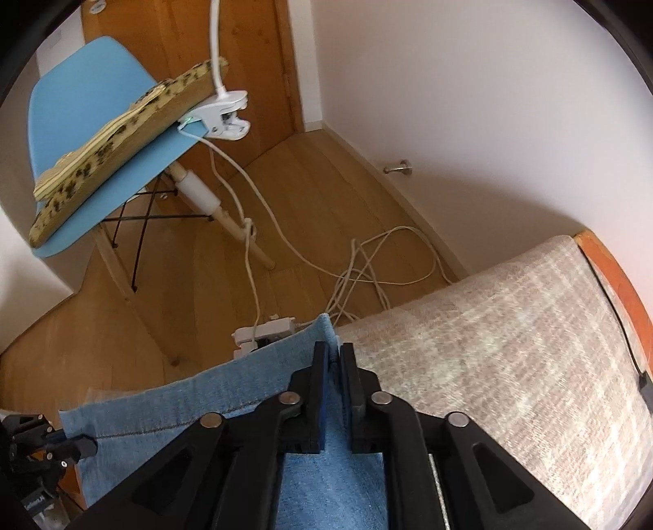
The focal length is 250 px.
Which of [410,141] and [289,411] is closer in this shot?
[289,411]

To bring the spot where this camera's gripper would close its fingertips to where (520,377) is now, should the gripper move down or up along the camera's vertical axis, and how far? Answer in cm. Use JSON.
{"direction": "down", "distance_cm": 2.4}

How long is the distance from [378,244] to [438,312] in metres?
0.509

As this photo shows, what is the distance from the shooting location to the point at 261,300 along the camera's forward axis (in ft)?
1.932

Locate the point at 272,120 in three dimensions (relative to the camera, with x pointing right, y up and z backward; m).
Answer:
(-0.270, 0.767, -1.001)

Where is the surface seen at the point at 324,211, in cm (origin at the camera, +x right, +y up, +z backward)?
(-1.4, 21.0, -73.7)

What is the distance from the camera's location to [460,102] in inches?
12.23

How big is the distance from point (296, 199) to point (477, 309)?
28.71 inches

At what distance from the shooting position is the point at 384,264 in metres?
0.609

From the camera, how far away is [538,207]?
0.871 ft

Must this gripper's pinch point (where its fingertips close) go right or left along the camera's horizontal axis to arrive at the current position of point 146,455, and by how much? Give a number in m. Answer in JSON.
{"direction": "left", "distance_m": 0.119}

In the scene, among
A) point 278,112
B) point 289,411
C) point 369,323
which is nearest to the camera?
point 289,411

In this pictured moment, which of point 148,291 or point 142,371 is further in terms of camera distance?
point 148,291

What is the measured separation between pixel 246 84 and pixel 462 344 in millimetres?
1168

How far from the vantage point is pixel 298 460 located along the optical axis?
0.301ft

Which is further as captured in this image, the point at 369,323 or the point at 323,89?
the point at 323,89

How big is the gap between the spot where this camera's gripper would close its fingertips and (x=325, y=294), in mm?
455

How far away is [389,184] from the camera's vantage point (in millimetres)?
708

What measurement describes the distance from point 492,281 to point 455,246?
38.3 centimetres

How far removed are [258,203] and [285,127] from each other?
581mm

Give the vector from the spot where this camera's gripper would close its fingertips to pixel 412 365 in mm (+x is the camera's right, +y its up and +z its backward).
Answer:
(46, -11, -3)

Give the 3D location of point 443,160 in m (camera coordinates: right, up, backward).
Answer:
(0.231, 0.245, -0.429)

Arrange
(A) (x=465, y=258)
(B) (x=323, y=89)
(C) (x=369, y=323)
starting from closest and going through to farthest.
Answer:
1. (C) (x=369, y=323)
2. (A) (x=465, y=258)
3. (B) (x=323, y=89)

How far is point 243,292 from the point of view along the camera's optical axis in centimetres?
62.2

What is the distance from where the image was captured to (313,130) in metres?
1.109

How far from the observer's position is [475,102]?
0.927 feet

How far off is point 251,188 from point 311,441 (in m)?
0.958
